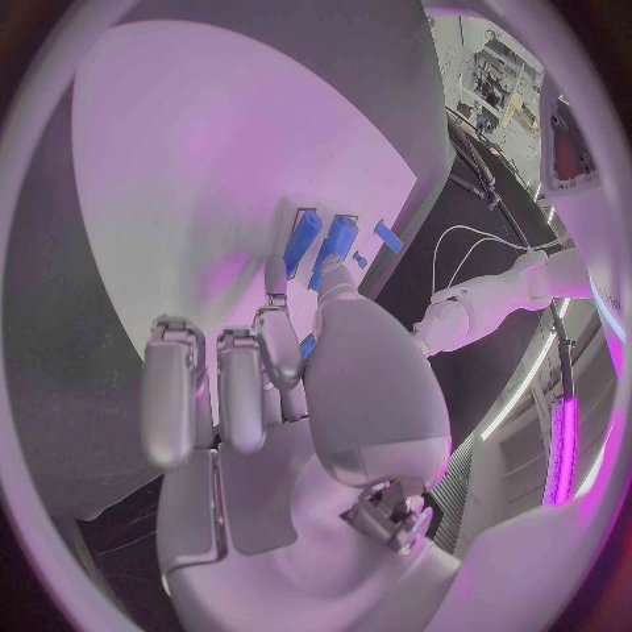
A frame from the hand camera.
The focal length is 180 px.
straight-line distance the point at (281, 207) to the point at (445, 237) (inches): 29
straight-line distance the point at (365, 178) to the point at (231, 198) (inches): 5
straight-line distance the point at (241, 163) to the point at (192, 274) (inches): 2
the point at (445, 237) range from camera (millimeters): 556
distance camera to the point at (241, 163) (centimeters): 7
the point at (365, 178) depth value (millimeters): 151
